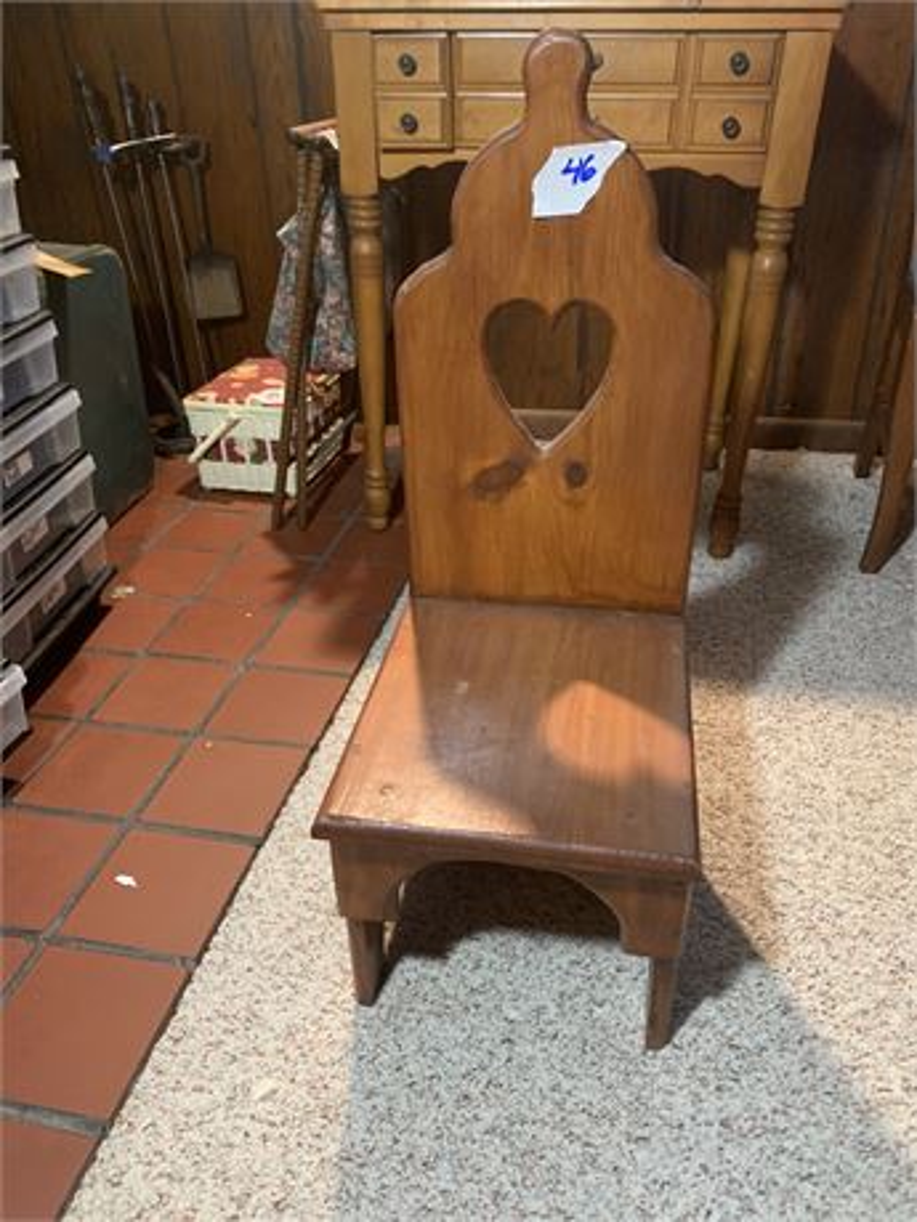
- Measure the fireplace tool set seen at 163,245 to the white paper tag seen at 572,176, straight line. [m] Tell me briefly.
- ~1.29 m
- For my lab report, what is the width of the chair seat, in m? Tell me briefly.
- Maybe 0.29 m.
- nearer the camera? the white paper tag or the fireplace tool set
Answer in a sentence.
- That would be the white paper tag.
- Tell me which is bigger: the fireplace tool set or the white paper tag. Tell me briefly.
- The fireplace tool set, at its longest.
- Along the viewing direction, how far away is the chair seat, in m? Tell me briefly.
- About 1.33 m from the camera.
